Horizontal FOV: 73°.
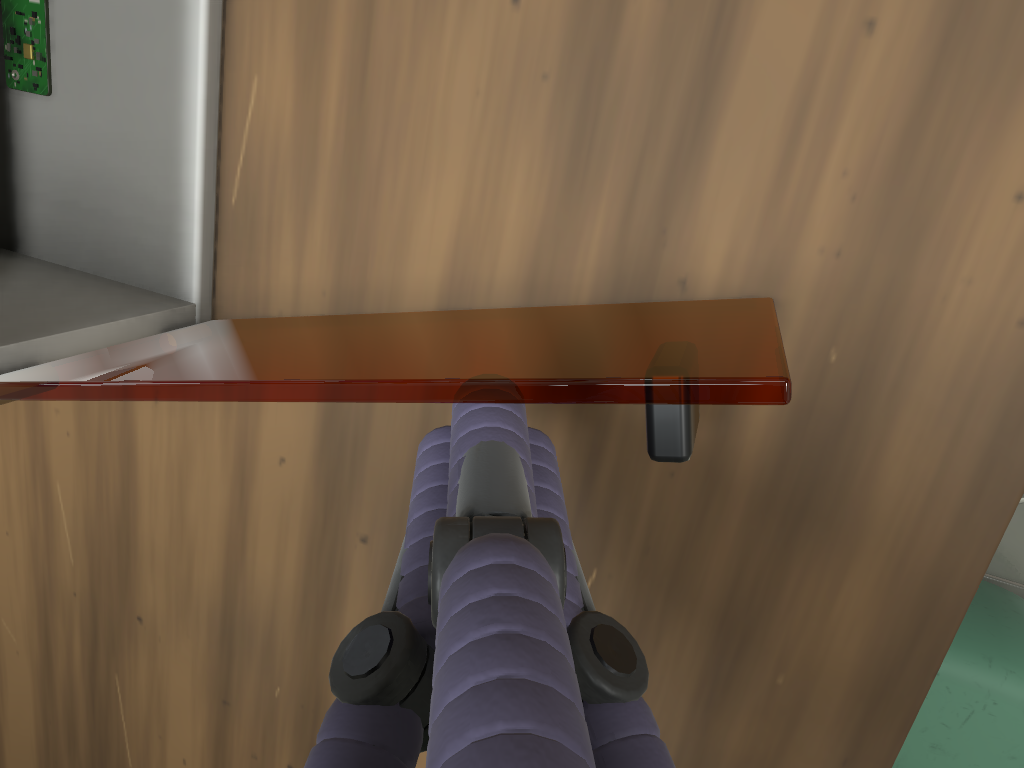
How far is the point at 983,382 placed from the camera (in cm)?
15.3

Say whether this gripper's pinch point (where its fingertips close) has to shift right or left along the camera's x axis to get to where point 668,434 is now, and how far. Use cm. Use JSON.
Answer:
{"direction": "right", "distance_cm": 3.2}

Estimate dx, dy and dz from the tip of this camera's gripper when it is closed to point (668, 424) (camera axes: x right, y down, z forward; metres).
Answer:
(0.032, -0.008, -0.008)

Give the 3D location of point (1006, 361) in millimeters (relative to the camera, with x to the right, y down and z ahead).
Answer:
(107, -5, 150)

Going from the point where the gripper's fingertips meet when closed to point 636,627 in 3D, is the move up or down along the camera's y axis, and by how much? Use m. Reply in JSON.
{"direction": "down", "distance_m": 0.053}

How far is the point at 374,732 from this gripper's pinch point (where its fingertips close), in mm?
52

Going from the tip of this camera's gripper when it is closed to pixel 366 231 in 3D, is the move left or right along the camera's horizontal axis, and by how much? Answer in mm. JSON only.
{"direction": "left", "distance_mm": 35}

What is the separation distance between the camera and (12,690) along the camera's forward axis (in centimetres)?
30.0

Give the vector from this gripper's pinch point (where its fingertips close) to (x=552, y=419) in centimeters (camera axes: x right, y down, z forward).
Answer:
(1.5, -0.6, 5.7)

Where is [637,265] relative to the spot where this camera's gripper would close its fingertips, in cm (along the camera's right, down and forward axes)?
(3.5, -4.4, 3.9)

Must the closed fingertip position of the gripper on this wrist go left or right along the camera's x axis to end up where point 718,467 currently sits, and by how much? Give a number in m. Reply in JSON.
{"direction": "right", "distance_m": 0.057}

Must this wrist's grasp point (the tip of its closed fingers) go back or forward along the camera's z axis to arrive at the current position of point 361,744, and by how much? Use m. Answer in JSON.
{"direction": "back", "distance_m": 0.042}

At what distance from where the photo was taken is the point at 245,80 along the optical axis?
18.9cm

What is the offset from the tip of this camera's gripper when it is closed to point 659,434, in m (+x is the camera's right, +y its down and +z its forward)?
(0.031, -0.006, -0.007)

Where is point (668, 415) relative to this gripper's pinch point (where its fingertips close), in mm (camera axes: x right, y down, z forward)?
(32, -10, -9)

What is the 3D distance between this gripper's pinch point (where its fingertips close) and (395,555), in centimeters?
9.9

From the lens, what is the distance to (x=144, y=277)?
0.680ft
